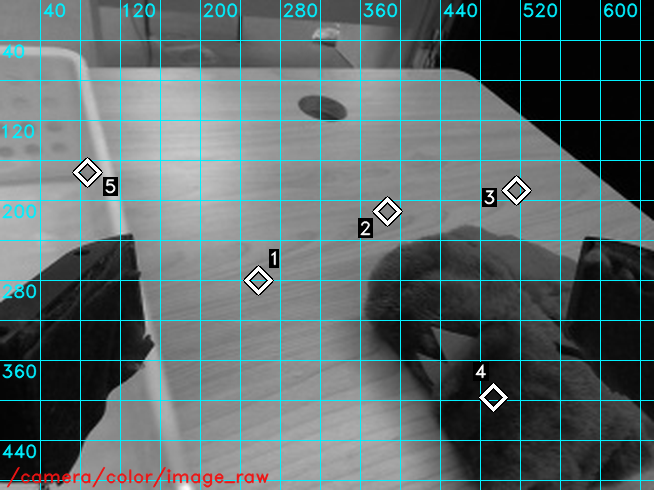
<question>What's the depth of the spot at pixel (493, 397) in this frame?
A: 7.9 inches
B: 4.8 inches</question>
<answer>A</answer>
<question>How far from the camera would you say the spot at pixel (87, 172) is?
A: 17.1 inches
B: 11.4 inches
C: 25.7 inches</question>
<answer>B</answer>
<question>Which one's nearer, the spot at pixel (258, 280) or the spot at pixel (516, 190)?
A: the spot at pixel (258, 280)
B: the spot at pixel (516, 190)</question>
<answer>A</answer>
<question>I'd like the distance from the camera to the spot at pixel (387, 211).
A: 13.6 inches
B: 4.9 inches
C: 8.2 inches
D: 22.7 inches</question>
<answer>A</answer>
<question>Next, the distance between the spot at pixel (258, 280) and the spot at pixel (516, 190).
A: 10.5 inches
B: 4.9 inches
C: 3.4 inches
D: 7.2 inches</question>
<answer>A</answer>
